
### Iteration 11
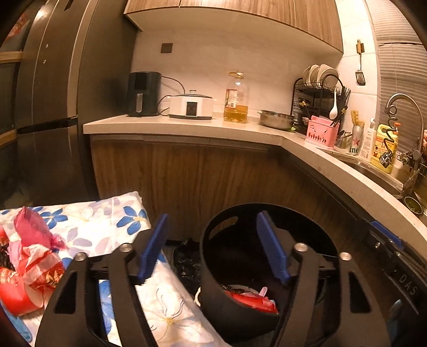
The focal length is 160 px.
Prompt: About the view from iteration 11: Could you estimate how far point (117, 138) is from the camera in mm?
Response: 671 mm

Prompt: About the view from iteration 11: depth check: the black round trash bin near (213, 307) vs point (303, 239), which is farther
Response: Point (303, 239)


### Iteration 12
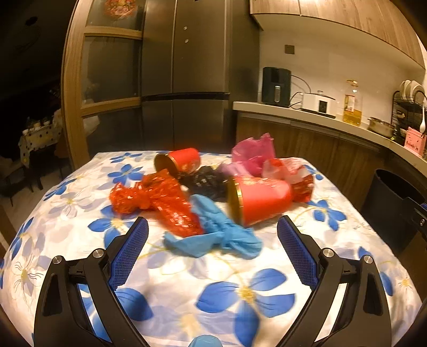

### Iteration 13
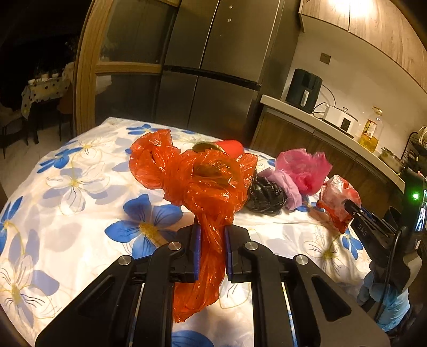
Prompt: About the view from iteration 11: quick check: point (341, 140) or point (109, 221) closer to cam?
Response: Point (109, 221)

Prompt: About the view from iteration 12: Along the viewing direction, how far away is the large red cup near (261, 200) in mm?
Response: 207 mm

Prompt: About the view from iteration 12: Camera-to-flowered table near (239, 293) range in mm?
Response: 136 mm

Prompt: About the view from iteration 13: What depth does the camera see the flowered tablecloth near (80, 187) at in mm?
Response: 171 mm

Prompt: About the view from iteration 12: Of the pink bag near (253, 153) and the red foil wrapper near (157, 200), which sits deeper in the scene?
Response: The pink bag

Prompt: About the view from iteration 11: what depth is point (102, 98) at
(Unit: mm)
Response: 734 mm

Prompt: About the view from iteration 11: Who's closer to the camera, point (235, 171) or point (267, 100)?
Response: Point (235, 171)

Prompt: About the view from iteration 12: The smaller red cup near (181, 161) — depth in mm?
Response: 307 mm

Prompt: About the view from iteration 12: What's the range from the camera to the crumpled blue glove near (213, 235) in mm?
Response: 172 mm

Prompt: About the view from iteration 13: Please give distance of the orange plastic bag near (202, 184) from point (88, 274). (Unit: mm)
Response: 134 mm

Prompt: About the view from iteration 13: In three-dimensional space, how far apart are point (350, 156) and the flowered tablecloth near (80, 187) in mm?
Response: 1041 mm

